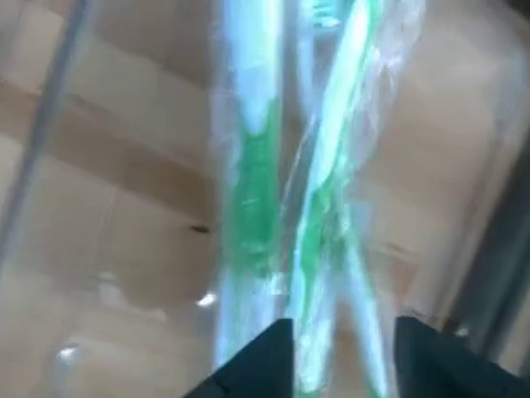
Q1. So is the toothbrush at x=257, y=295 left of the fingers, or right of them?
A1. left

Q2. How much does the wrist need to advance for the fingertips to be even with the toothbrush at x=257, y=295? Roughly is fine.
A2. 0.05m

